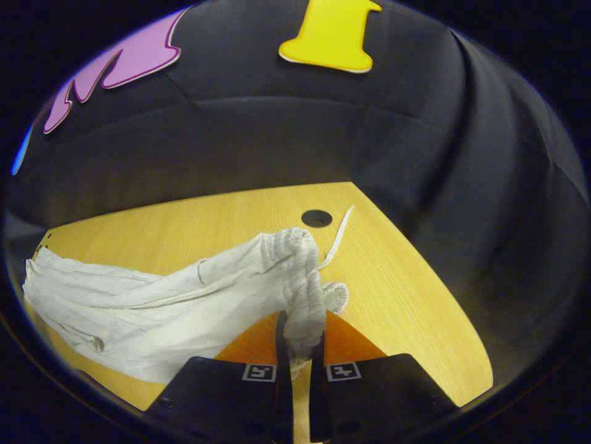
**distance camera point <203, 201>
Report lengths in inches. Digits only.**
16.8

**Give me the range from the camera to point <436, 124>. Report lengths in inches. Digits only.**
13.7

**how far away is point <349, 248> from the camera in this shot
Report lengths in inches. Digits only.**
11.8

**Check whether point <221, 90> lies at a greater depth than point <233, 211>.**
no

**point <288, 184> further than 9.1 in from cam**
yes

